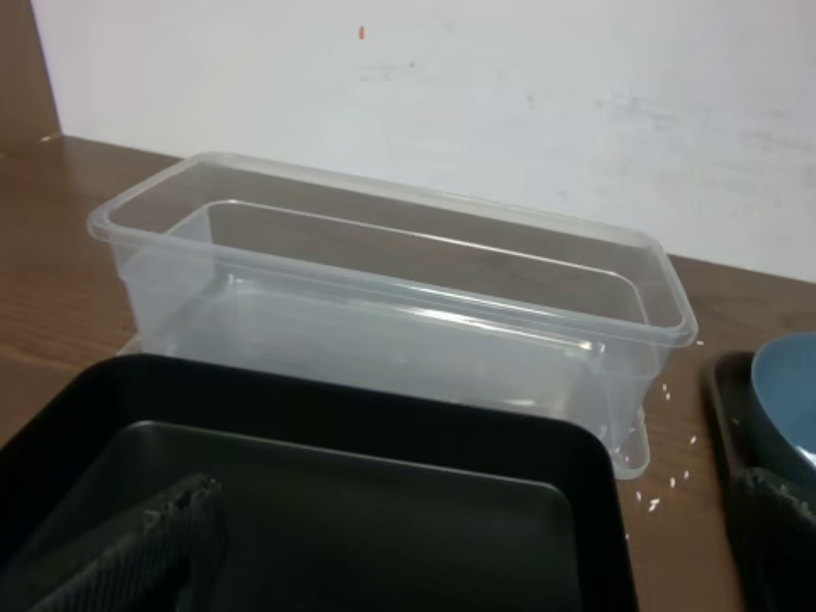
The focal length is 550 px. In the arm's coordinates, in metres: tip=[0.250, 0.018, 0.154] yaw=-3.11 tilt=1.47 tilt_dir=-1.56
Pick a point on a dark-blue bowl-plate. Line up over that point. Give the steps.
Dark-blue bowl-plate: at (803, 364)
Spot straight below the gripper: below the picture
Error right in the picture ≈ 0.266 m
Error up in the picture ≈ 0.256 m
Picture right, in the arm's axes = (cos(yaw), sin(yaw)) = (cos(-3.11), sin(-3.11)) = (-1.000, -0.032)
Picture up, in the arm's axes = (-sin(yaw), cos(yaw)) = (0.032, -1.000)
Move = error right × picture right + error up × picture up = 0.266 × (-1.000, -0.032) + 0.256 × (0.032, -1.000) = (-0.258, -0.265) m
Target = tip + move = (0.250, 0.018) + (-0.258, -0.265) = (-0.008, -0.247) m
Distance to move = √((-0.258)² + (-0.265)²) = 0.370 m
Lined up before the move (within 0.02 m)? 0.370 ≥ 0.02, so no
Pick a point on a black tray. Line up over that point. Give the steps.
Black tray: at (413, 504)
Spot straight below the gripper: below the picture
Error right in the picture ≈ -0.001 m
Error up in the picture ≈ 0.125 m
Picture right, in the arm's axes = (cos(yaw), sin(yaw)) = (cos(-3.11), sin(-3.11)) = (-1.000, -0.032)
Picture up, in the arm's axes = (-sin(yaw), cos(yaw)) = (0.032, -1.000)
Move = error right × picture right + error up × picture up = -0.001 × (-1.000, -0.032) + 0.125 × (0.032, -1.000) = (0.005, -0.125) m
Target = tip + move = (0.250, 0.018) + (0.005, -0.125) = (0.255, -0.107) m
Distance to move = √(0.005² + (-0.125)²) = 0.125 m
Lined up before the move (within 0.02 m)? 0.125 ≥ 0.02, so no
